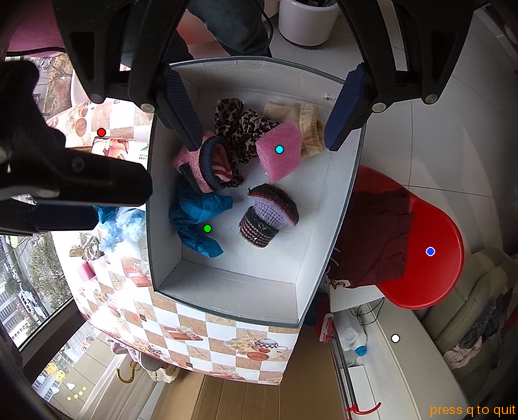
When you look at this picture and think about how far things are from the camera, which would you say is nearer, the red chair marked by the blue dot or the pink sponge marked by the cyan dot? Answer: pink sponge
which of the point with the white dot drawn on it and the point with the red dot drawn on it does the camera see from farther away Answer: point with the white dot drawn on it
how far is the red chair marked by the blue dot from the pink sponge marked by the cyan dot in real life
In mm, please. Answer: 543
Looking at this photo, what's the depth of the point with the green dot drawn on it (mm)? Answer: 296
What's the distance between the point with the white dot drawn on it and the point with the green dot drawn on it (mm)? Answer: 987
